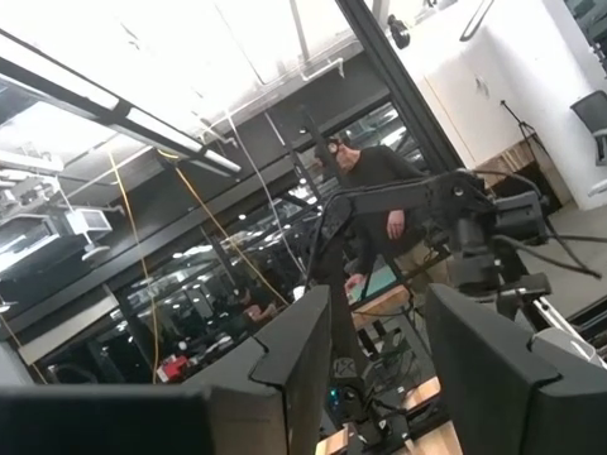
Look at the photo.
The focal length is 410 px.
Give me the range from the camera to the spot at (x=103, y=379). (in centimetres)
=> 474.9 cm
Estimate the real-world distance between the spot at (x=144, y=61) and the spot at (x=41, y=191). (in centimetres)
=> 163.2 cm
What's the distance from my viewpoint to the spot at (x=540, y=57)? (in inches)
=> 164.2 in
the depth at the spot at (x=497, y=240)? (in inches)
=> 22.6 in
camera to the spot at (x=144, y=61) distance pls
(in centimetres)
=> 333.2 cm
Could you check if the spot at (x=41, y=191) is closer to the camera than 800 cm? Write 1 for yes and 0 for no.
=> 1
